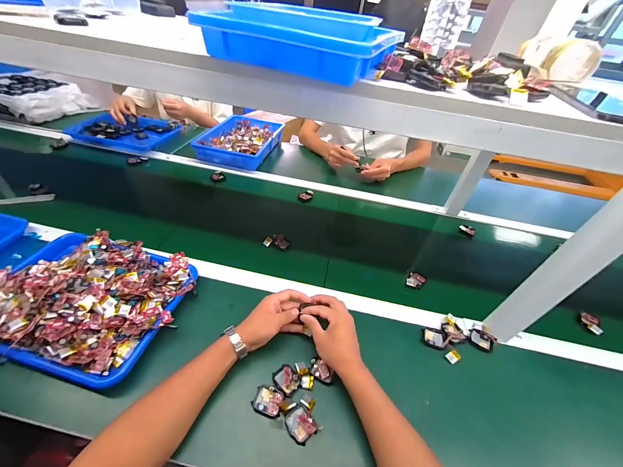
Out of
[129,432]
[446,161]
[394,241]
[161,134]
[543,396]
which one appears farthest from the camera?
[446,161]

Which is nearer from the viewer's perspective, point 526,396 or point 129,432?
point 129,432

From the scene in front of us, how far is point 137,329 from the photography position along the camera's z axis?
0.448 meters

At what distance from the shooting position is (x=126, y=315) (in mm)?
445

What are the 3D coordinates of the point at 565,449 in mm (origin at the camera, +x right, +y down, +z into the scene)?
(399, 340, 417)

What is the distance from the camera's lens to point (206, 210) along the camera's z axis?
3.953 feet

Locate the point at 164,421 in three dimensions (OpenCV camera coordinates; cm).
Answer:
(-19.3, 24.7, 34.7)

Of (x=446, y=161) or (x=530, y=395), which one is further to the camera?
(x=446, y=161)

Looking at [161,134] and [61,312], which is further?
[161,134]

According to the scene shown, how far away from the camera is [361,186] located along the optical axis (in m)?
1.008

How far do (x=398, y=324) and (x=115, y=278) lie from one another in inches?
21.88

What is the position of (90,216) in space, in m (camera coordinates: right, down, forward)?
(-0.638, -0.049, 0.765)

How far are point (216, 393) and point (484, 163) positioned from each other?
826 mm

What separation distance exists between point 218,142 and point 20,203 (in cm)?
56.2

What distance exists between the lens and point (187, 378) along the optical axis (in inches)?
14.94

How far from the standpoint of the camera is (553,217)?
0.781m

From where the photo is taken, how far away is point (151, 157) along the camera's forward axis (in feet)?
2.940

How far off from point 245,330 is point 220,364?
61 millimetres

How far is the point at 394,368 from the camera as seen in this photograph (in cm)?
54.3

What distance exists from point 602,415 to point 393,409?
1.224ft

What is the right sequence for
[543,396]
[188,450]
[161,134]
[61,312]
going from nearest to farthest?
1. [188,450]
2. [61,312]
3. [543,396]
4. [161,134]

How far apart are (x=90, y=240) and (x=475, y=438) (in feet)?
2.656

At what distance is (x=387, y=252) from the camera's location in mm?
1323
